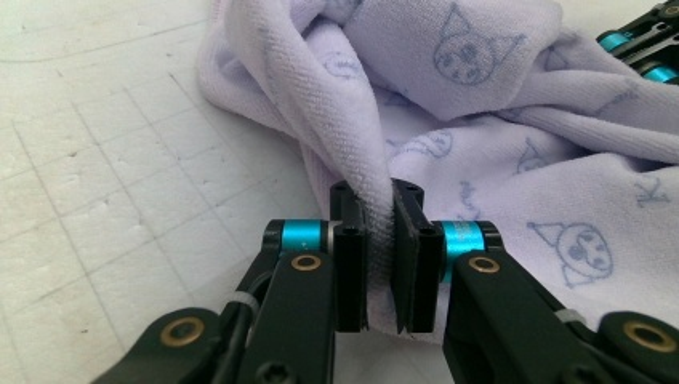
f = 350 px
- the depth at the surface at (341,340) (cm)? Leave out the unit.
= 10.0
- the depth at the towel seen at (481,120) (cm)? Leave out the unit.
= 14.9
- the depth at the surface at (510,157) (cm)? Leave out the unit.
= 13.4
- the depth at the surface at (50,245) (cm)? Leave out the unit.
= 10.4
